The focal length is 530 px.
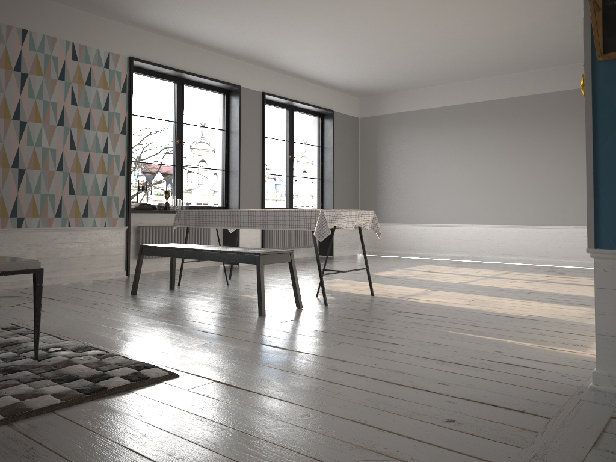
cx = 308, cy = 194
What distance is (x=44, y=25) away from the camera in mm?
5595

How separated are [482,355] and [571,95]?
636cm

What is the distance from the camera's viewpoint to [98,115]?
6.05 metres

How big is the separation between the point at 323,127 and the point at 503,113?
3.06 m

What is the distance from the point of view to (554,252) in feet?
26.2

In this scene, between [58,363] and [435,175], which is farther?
[435,175]

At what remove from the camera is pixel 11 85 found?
17.5 feet

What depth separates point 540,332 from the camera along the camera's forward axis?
3350 millimetres

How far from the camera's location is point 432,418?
6.31 ft

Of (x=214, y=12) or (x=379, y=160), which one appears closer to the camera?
(x=214, y=12)

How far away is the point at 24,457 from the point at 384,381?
1412 mm

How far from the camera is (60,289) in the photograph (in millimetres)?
5209

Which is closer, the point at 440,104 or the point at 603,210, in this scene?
the point at 603,210

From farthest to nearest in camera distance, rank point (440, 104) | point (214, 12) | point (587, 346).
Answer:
point (440, 104), point (214, 12), point (587, 346)

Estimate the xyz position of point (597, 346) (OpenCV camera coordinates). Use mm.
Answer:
(1232, 646, 2269)

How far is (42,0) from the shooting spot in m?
5.58

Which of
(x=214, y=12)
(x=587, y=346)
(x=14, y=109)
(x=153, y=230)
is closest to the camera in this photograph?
(x=587, y=346)

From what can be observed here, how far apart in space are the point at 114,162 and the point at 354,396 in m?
4.86

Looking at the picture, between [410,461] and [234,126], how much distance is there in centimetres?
660

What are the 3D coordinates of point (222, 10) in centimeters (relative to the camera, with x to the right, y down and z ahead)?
(-95, -204, 589)

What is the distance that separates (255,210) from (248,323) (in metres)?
1.39

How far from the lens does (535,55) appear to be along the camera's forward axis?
295 inches

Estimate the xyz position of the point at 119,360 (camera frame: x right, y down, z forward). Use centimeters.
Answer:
(-92, 80, 258)
